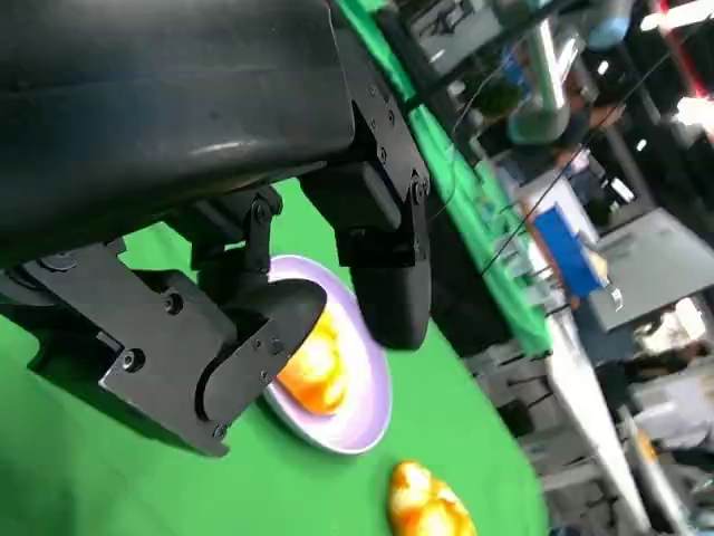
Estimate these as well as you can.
[request] what depth is the surface at (x=609, y=518) at
[reply] Approximately 276.5 cm.
[request] Which sits in front relative to the camera, the roll at (x=311, y=371) or the plate at (x=359, y=411)?
[reply] The roll.
[request] Along the viewing direction, how far away is the surface at (x=445, y=202)?
[reply] Approximately 93.3 cm.
